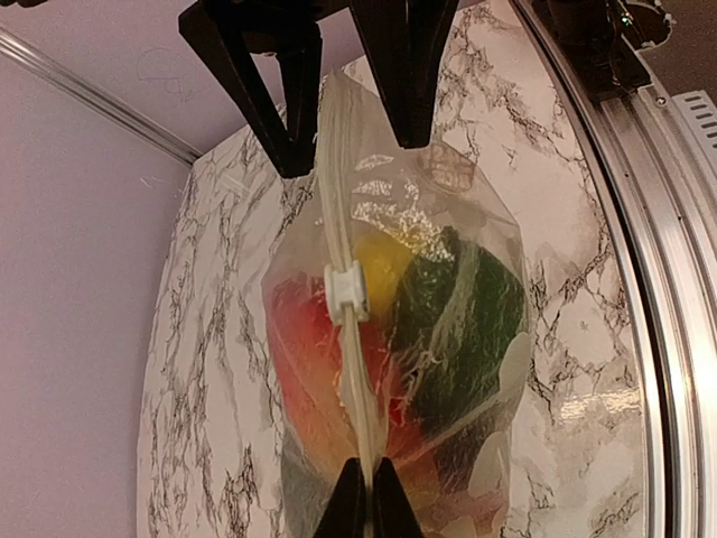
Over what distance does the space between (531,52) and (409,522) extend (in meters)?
0.454

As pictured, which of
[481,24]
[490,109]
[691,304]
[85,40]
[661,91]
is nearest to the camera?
[691,304]

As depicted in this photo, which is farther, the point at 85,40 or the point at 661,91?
the point at 85,40

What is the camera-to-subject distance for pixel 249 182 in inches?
22.66

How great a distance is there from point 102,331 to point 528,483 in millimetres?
668

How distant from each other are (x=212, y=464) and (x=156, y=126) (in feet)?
2.242

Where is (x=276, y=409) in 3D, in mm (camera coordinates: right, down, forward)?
(-96, 143, 382)

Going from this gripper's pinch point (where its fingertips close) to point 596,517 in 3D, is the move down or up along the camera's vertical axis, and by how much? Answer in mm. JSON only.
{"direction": "down", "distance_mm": 110}

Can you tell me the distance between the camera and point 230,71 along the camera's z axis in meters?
0.116

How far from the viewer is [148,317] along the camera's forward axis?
635 mm

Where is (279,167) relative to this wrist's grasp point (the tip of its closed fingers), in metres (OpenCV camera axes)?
(-0.034, -0.095, 0.046)

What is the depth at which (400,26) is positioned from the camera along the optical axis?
0.289 feet

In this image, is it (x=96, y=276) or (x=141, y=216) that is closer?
(x=96, y=276)

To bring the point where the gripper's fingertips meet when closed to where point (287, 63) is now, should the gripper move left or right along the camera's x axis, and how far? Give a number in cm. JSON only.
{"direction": "left", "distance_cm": 3.6}

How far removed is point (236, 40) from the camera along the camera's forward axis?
11.4 cm

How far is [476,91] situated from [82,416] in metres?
0.748

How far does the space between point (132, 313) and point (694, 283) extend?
78.6 cm

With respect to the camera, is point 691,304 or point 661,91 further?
point 661,91

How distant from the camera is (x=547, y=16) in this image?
0.338 meters

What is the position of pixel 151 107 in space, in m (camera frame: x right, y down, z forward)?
(-0.444, -0.352, 0.646)

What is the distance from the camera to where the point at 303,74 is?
0.478 feet

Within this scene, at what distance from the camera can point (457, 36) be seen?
0.426 metres

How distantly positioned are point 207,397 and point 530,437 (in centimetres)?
39.8

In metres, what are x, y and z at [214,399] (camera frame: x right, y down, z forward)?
(-0.196, 0.160, 0.448)

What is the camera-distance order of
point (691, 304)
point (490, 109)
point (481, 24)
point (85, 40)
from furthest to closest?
point (85, 40) > point (481, 24) > point (490, 109) > point (691, 304)

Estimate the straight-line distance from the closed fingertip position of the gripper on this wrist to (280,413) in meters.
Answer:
0.311

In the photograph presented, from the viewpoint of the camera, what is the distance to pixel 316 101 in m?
0.149
